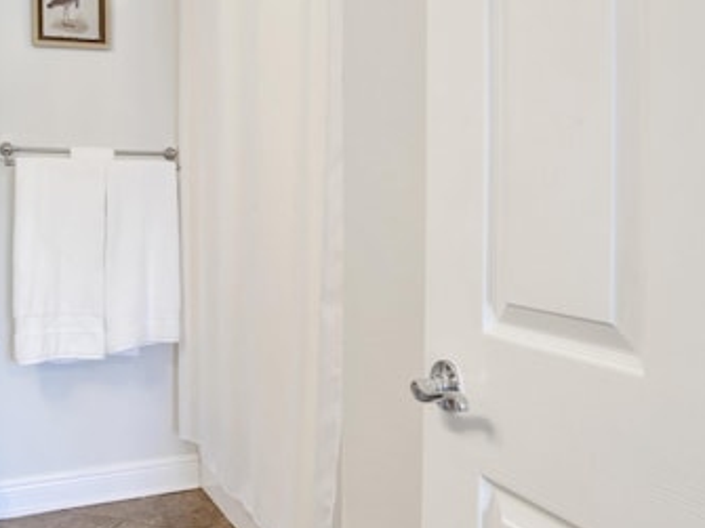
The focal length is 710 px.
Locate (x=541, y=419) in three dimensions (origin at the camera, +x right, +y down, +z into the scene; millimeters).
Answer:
(202, 165, 798)

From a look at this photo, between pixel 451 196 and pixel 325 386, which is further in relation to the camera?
pixel 325 386

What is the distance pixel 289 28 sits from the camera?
1.87 m

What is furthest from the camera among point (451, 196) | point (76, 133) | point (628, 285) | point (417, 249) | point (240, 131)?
point (76, 133)

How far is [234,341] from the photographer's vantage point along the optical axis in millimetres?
2313

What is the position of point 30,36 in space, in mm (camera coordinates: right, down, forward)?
(-1188, -836, 2492)

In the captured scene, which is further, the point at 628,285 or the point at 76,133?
the point at 76,133

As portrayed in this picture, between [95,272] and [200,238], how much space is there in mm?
415

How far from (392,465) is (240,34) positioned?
1.42 m

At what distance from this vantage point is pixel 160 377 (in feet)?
9.38

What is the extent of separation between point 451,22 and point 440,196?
0.74ft

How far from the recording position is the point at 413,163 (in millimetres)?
1232

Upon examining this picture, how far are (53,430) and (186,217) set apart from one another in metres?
0.93

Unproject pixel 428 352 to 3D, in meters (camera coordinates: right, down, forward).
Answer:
(0.10, 0.12, 0.99)

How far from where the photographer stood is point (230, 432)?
2.37m

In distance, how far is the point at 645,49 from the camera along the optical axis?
2.11 ft

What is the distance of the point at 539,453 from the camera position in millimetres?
803

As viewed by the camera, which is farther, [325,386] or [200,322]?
[200,322]

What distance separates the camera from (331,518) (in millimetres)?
1736

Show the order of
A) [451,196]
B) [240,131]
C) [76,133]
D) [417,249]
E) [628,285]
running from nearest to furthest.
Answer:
[628,285] < [451,196] < [417,249] < [240,131] < [76,133]

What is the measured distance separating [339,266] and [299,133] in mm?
405

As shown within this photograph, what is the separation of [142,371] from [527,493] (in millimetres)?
2253

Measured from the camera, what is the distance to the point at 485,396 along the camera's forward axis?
884mm
